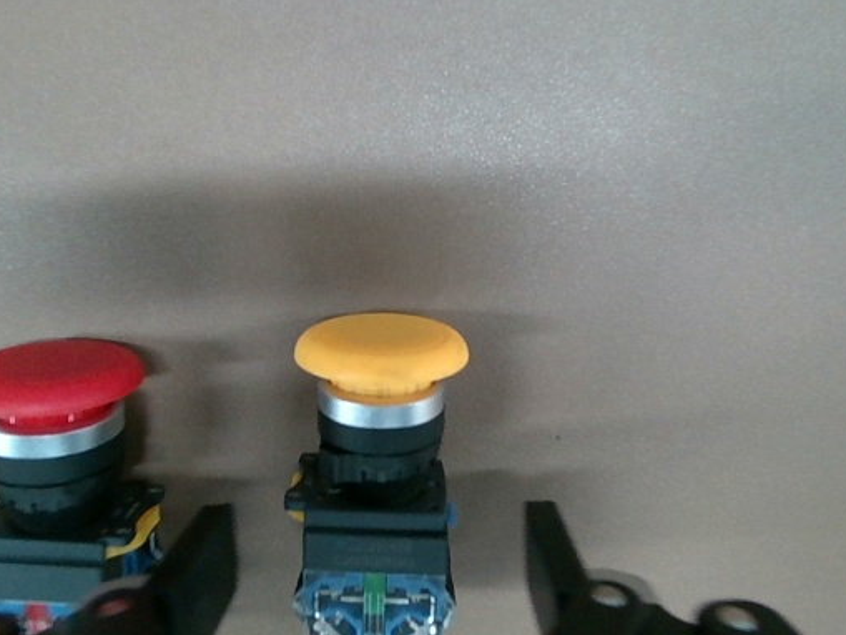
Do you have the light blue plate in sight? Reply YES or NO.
NO

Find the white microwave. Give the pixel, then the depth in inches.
no white microwave in view

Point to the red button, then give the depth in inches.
(47,423), 6 inches

